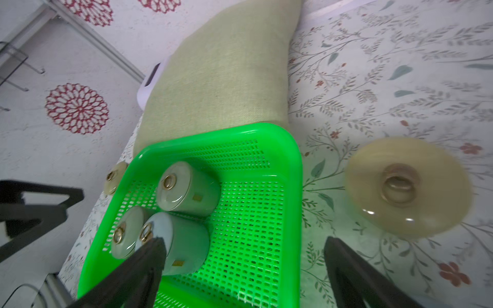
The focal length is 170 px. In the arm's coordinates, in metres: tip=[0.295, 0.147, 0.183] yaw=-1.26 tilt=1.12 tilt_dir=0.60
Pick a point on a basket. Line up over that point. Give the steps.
Basket: pixel (266, 133)
Where the gripper would land: (291, 257)
Offset right in the picture ≈ -0.013 m
Offset up in the picture ≈ 0.136 m
Picture right, in the arm's axes = (cos(yaw), sin(yaw)) = (cos(-1.26), sin(-1.26)) = (0.306, -0.952)
Picture up, in the arm's axes = (-sin(yaw), cos(yaw)) = (0.952, 0.306)
Move = offset right · picture right + offset up · picture up = -0.013 · (0.306, -0.952) + 0.136 · (0.952, 0.306) = (0.125, 0.054) m
Goal = tip + move = (0.295, 0.147) + (0.125, 0.054) = (0.420, 0.201) m
Length of the move = √(0.125² + 0.054²) = 0.136 m
Lined up before the move (within 0.02 m)? 0.136 ≥ 0.02, so no
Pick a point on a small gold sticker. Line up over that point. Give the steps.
Small gold sticker: pixel (196, 197)
Where the gripper would land: (291, 257)
Offset right in the picture ≈ -0.157 m
Offset up in the picture ≈ 0.086 m
Picture right, in the arm's axes = (cos(yaw), sin(yaw)) = (cos(-1.26), sin(-1.26)) = (0.306, -0.952)
Picture up, in the arm's axes = (-sin(yaw), cos(yaw)) = (0.952, 0.306)
Move = offset right · picture right + offset up · picture up = -0.157 · (0.306, -0.952) + 0.086 · (0.952, 0.306) = (0.034, 0.176) m
Goal = tip + move = (0.295, 0.147) + (0.034, 0.176) = (0.329, 0.323) m
Length of the move = √(0.034² + 0.176²) = 0.179 m
Lined up before the move (within 0.02 m)? 0.179 ≥ 0.02, so no
